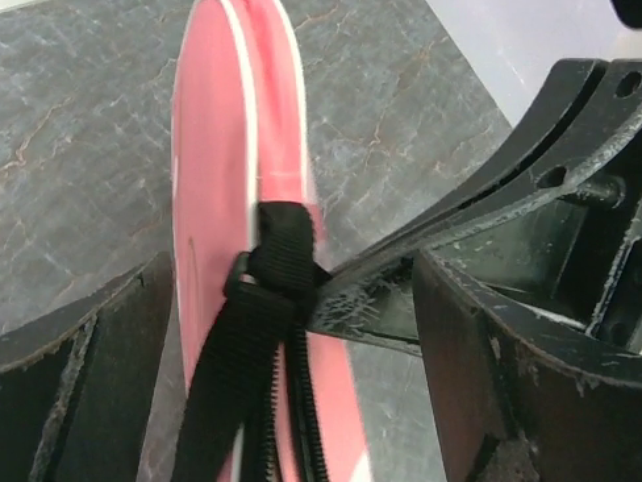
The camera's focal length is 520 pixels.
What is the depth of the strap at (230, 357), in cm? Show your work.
Actual span ≈ 2.0 cm
Endpoints: (203, 348), (271, 373)
Apparent span = √((271 - 203)² + (373 - 348)²) = 72 px
Depth = focal length × actual span / apparent span = 520 × 2.0 / 72 = 14.4 cm
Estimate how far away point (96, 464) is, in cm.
9.9
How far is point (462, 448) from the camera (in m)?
0.106
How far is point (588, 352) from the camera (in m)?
0.076
